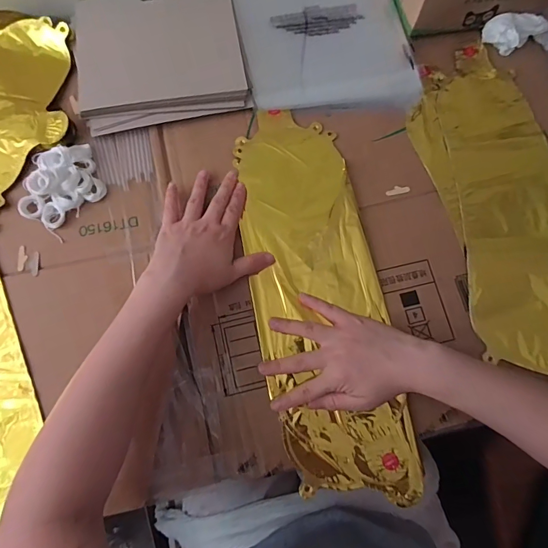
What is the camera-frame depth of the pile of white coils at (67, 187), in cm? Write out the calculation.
Opposite edges: (89, 145), (22, 217)
Physical size across the line of sight ≈ 10.7 cm
Apparent size = √((89 − 22)² + (217 − 145)²) = 98 px
Focal length ≈ 390 px
Distance = focal length × physical size / apparent size = 390 × 10.7 / 98 = 42.6 cm
